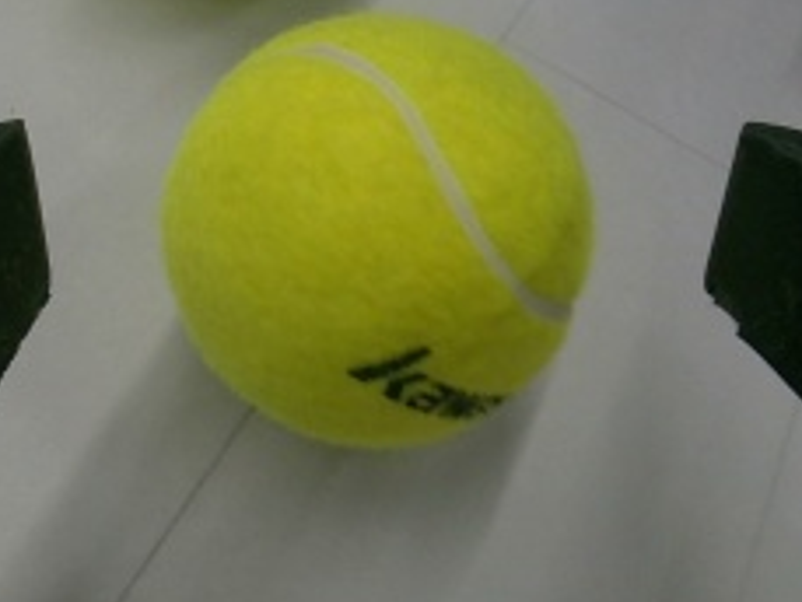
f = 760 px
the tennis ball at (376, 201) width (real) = 0.058 metres
